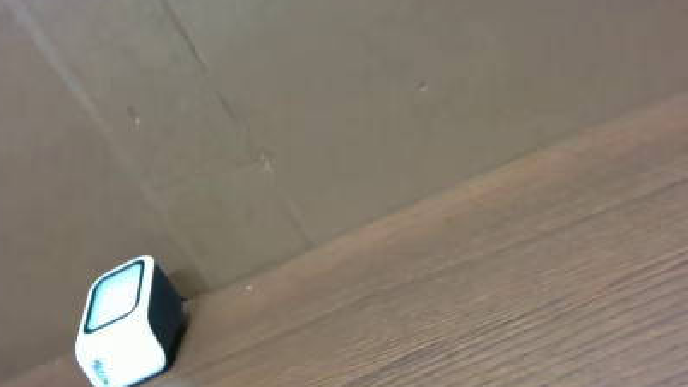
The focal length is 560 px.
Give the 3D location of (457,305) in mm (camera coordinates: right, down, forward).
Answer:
(90, 88, 431)

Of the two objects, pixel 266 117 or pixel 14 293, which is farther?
pixel 14 293

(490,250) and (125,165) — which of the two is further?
(125,165)

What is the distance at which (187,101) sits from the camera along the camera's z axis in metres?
0.613

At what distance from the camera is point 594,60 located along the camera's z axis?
565mm

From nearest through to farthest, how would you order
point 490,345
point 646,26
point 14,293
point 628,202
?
point 490,345, point 628,202, point 646,26, point 14,293

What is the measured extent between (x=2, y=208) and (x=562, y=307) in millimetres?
650

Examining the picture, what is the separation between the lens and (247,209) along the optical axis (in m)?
0.659

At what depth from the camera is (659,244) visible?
1.250 ft

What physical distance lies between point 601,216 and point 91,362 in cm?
50.5

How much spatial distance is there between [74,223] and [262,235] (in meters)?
0.234

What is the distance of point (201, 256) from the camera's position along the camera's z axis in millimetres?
689

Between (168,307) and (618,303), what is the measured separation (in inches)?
18.36

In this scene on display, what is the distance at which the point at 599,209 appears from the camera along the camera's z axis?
45.2cm

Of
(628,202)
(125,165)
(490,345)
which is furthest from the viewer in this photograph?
(125,165)

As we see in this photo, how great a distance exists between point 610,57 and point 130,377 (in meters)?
0.588

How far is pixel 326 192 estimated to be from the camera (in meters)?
0.643

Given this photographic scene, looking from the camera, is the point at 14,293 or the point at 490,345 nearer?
the point at 490,345

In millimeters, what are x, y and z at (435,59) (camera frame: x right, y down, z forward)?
(94, -137, 576)

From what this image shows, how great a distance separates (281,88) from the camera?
0.600 metres

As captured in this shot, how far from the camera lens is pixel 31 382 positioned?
723 millimetres

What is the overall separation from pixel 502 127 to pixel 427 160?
0.087m

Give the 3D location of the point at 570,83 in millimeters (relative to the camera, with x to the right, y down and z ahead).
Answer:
(234, -113, 575)
